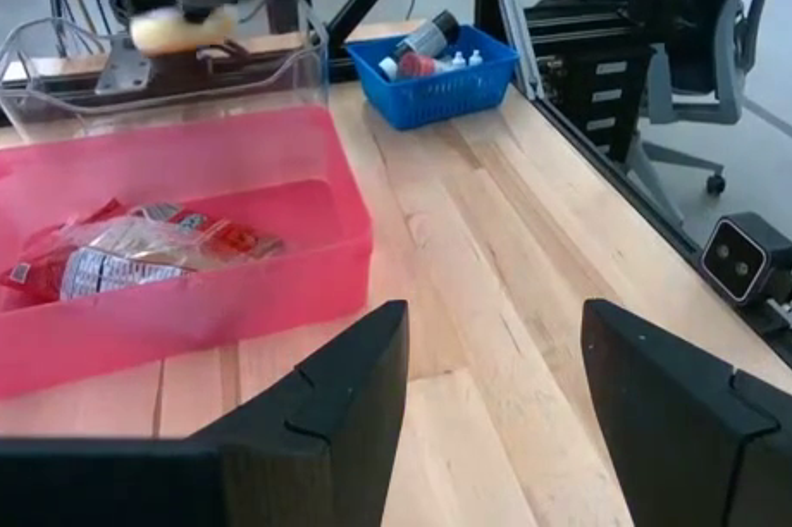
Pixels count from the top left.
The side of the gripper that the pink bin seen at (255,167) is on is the left.
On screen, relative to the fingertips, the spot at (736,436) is lower.
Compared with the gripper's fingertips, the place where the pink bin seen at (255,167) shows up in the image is higher.
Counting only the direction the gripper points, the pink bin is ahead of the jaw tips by 14.1 inches.
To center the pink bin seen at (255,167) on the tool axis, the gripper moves 6.8 inches left and 2.4 inches down.
